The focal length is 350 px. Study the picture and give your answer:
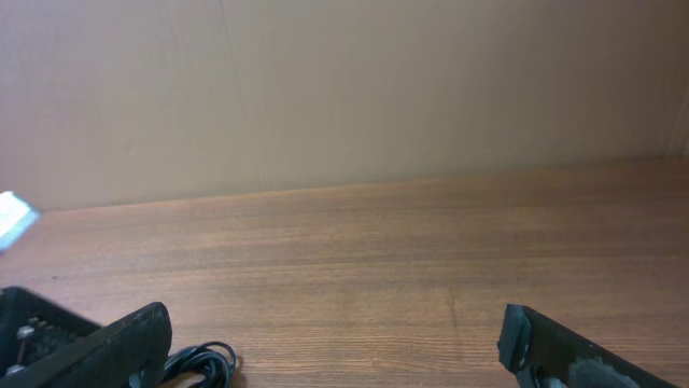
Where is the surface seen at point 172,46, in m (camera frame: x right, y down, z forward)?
(-0.273, -0.238, 0.562)

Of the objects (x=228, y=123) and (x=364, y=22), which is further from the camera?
(x=228, y=123)

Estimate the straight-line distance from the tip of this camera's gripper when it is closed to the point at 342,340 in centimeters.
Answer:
24.7

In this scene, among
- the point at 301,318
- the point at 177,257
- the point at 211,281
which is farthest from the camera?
the point at 177,257

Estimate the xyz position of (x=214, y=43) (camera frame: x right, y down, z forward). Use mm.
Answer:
(-202, -240, 556)

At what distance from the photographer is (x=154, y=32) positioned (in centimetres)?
55.5

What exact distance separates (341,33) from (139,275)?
45.0 centimetres

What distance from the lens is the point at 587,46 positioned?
51.6cm

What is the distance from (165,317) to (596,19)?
64.8 cm

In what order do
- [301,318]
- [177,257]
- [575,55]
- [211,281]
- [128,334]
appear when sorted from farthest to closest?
[575,55], [177,257], [211,281], [301,318], [128,334]

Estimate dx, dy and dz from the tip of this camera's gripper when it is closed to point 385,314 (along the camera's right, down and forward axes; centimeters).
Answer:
(4.5, 8.4, 24.8)

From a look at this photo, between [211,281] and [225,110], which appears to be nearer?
[211,281]

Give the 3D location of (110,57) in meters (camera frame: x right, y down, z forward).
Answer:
(-0.385, -0.227, 0.577)

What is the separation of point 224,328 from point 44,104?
1.886ft

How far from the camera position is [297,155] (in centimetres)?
62.9

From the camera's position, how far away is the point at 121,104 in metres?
0.611

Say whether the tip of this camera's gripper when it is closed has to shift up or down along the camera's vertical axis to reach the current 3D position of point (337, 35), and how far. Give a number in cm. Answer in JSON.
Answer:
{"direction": "up", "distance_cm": 27.9}

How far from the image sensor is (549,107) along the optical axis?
1.831 feet

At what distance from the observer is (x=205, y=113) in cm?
60.8

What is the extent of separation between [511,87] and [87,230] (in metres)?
0.753

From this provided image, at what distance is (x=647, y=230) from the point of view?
0.404 metres

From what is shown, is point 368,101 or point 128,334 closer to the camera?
point 128,334

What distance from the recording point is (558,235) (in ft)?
1.372

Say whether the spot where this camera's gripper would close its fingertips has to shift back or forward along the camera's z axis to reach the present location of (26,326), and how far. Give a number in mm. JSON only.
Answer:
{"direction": "forward", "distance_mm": 108}

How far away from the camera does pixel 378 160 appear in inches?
24.47

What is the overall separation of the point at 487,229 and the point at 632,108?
34.1 centimetres

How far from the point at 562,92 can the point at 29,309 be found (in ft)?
2.213
